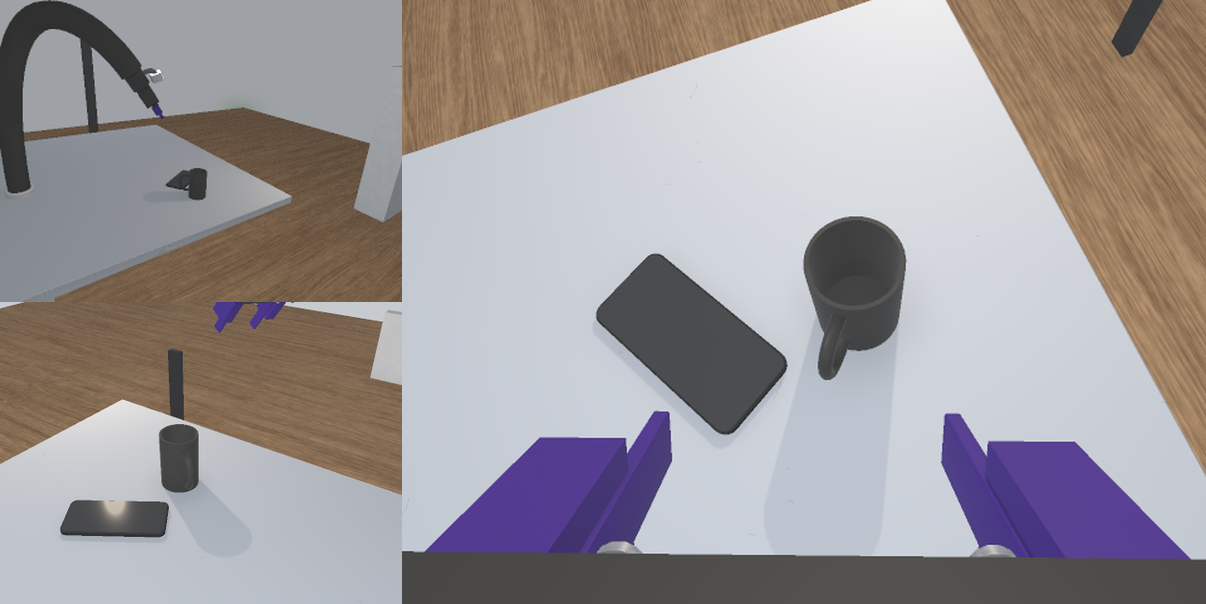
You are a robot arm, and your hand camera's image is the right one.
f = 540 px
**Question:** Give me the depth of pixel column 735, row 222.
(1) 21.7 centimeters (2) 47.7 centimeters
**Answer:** (2)

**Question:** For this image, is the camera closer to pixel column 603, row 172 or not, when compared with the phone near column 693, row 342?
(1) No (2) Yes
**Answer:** (1)

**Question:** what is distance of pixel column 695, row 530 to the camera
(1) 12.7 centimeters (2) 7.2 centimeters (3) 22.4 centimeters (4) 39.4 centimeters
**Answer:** (4)

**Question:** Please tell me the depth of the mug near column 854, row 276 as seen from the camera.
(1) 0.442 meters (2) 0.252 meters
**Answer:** (1)

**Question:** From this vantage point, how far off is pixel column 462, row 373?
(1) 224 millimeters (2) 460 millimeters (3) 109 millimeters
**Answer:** (2)

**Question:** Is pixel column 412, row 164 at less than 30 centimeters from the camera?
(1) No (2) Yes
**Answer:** (1)

